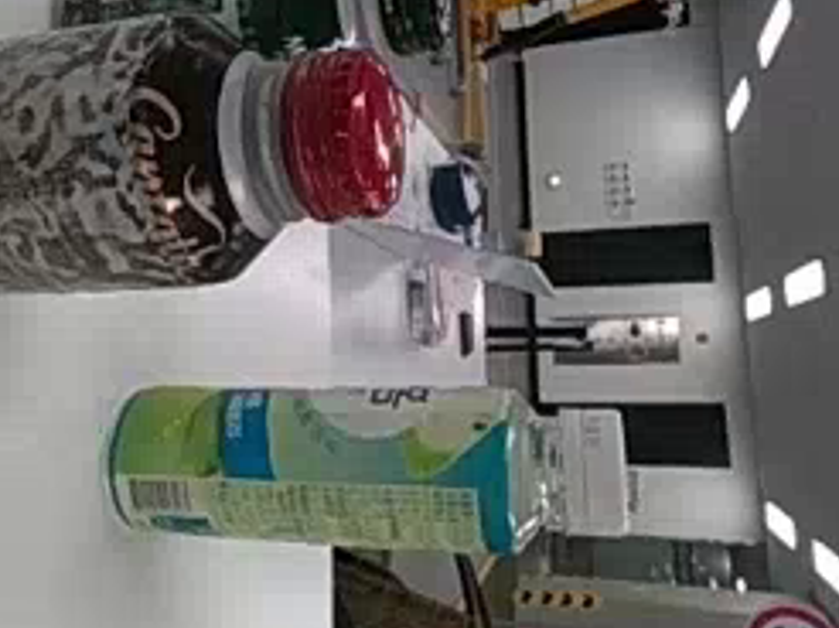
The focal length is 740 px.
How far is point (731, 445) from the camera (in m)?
7.323
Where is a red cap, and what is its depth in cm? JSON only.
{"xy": [342, 97], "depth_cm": 15.6}
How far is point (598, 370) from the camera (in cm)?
787.6
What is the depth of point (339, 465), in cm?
24.3
